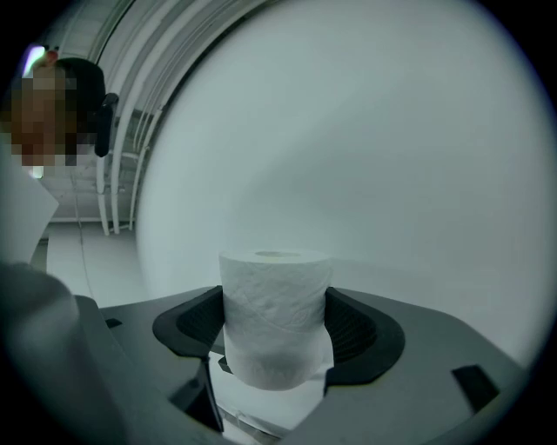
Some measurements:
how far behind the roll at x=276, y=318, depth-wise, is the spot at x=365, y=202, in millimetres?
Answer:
75 mm
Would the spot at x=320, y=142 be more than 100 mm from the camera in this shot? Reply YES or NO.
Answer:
YES
